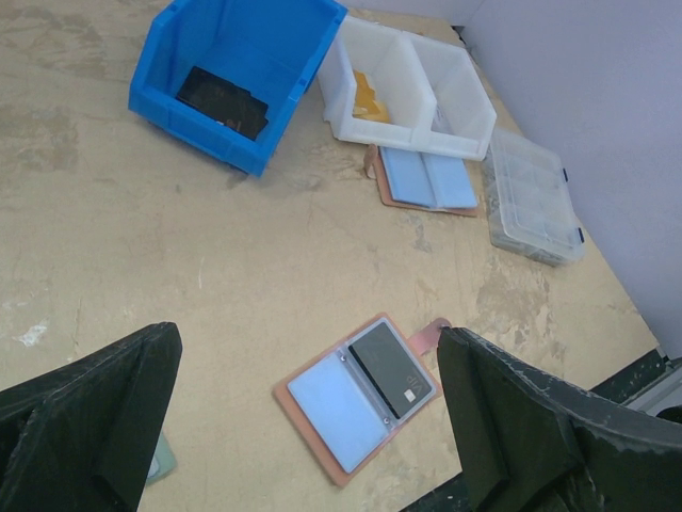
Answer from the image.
From where the camera is, is point <678, 428> the more distant one compared to point <498, 412>? (Y/N)
N
I wonder if point <276, 108> is further away from the camera than point <325, 411>. (Y/N)
Y
How much further from the camera does point <195, 79> appear to be than point <171, 342>, in millimetres? Use a full sentence.
The front-to-back separation from point <171, 342> back to point <195, 79> is 413 mm.
Need depth of point <370, 328> from the camera. Measure in millimetres. Use a full sentence.
The distance between the camera and point <370, 328> comes out to 481 mm.
